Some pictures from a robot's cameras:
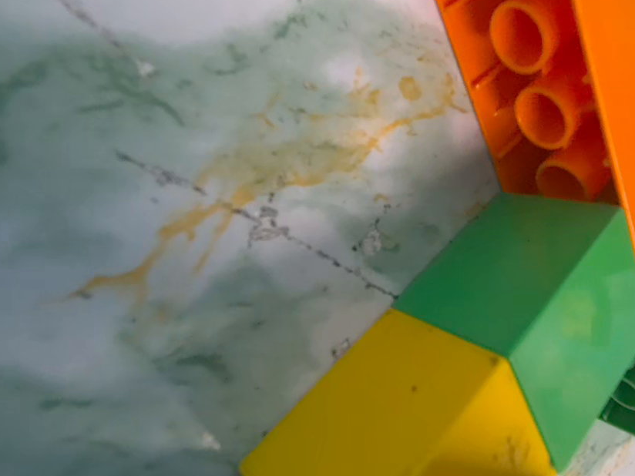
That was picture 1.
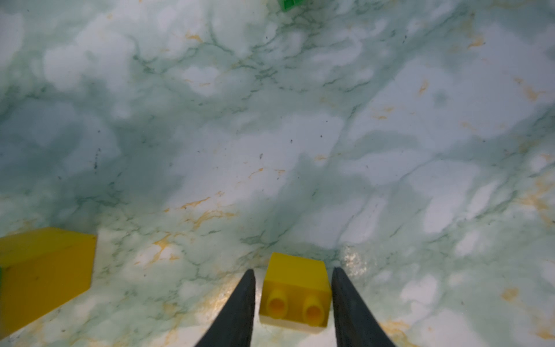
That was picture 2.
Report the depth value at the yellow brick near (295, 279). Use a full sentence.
Along the camera's viewing axis, the yellow brick near (295, 279) is 9.0 cm out.
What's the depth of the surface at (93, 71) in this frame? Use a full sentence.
The surface at (93, 71) has a depth from the camera of 11.8 cm.
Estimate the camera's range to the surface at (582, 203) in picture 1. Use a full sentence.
Seen from the camera, the surface at (582, 203) in picture 1 lies at a depth of 9.8 cm.
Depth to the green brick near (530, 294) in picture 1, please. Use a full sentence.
In camera coordinates, the green brick near (530, 294) in picture 1 has a depth of 8.7 cm.
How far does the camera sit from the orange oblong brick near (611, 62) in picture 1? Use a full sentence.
Looking through the camera, the orange oblong brick near (611, 62) in picture 1 is about 8.4 cm away.
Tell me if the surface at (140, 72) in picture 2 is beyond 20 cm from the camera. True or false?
False
